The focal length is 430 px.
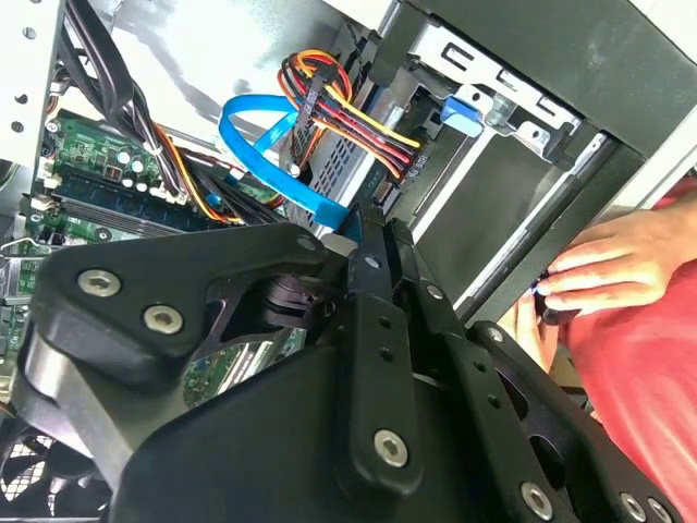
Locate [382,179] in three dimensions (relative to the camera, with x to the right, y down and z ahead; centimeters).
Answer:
(1.6, -3.6, 19.3)

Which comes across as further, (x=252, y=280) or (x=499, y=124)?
(x=499, y=124)

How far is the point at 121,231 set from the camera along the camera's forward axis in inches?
12.78

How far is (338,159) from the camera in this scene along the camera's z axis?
0.721 ft

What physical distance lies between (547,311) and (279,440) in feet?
1.468

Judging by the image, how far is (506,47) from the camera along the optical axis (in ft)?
0.474

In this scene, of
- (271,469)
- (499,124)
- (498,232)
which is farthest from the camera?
(498,232)

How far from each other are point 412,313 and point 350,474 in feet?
0.210

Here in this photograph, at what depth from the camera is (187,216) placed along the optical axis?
31.5 centimetres

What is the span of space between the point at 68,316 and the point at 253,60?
26.9 centimetres

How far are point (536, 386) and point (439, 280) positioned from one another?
177mm

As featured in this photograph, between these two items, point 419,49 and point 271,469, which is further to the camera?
point 419,49

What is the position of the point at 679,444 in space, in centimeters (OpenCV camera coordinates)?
(38.9, 21.6, 49.9)

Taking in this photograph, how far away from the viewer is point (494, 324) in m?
0.123

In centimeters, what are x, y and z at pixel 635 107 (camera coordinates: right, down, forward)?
(11.5, -6.0, 16.9)

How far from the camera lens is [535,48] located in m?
0.147

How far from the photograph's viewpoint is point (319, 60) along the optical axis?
19.0 centimetres

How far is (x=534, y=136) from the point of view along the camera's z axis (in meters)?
0.186

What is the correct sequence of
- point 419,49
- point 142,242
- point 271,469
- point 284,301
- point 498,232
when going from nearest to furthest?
1. point 271,469
2. point 142,242
3. point 284,301
4. point 419,49
5. point 498,232

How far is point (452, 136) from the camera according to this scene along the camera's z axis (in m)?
0.183

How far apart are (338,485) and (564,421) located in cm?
6.0

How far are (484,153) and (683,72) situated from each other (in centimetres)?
11.2
